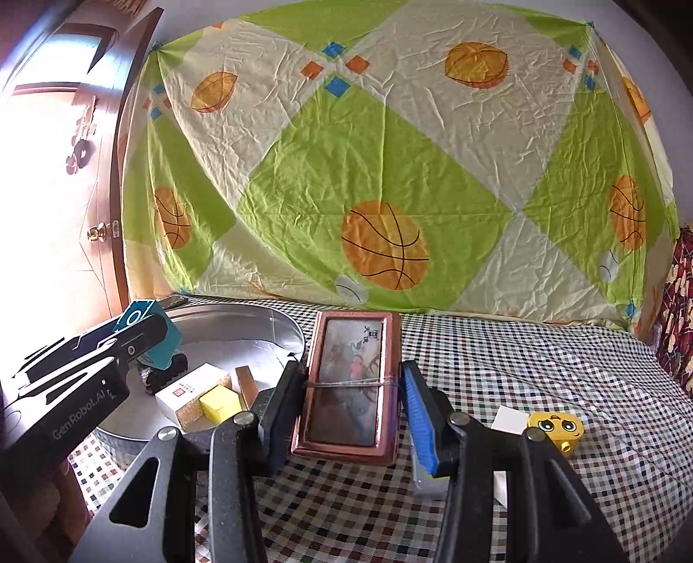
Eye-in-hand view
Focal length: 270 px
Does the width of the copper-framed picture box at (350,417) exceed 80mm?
no
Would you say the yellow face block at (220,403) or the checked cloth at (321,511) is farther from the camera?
the yellow face block
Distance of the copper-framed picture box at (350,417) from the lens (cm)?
~10.0cm
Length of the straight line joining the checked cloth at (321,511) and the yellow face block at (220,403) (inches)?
~5.0in
